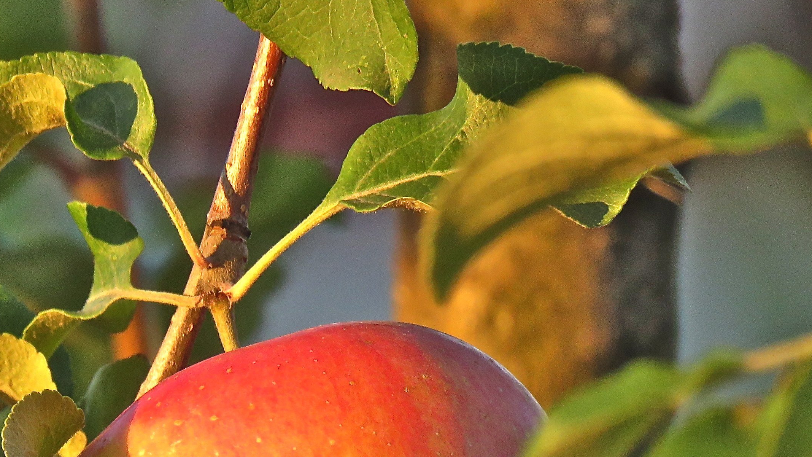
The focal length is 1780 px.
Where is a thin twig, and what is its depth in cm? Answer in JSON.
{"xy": [223, 214], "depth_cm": 28.5}
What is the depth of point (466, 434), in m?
0.26
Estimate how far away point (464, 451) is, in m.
0.26
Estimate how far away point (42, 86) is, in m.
0.27
